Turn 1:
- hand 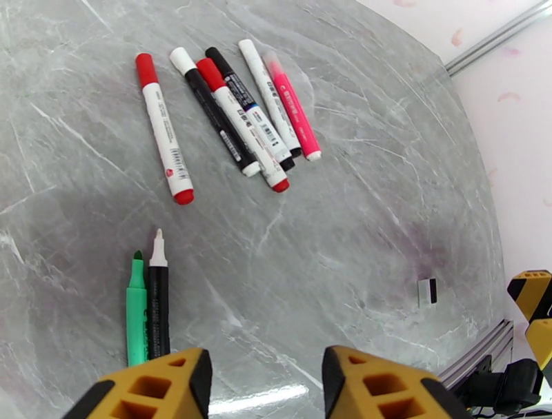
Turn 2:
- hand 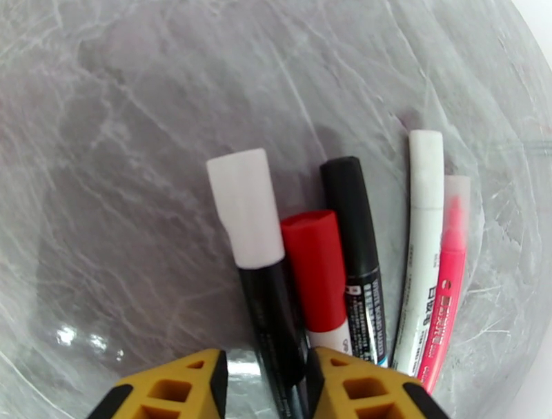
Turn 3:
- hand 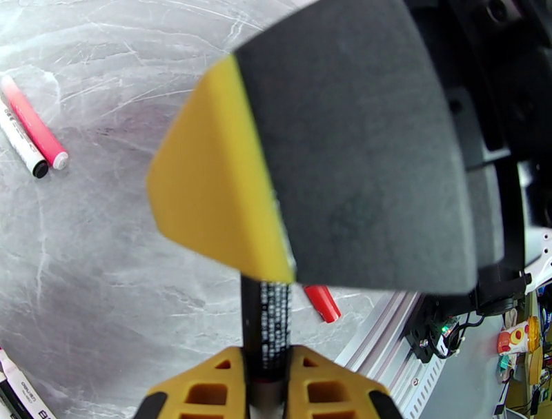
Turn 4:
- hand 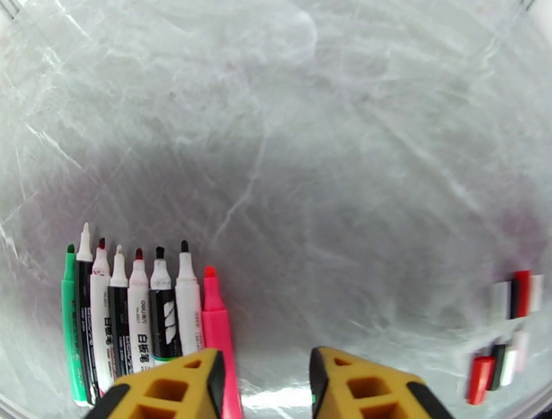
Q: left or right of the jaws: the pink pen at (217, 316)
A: left
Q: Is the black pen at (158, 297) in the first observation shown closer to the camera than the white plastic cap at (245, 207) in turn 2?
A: no
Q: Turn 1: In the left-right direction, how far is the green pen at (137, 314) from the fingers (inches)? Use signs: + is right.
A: -3.5
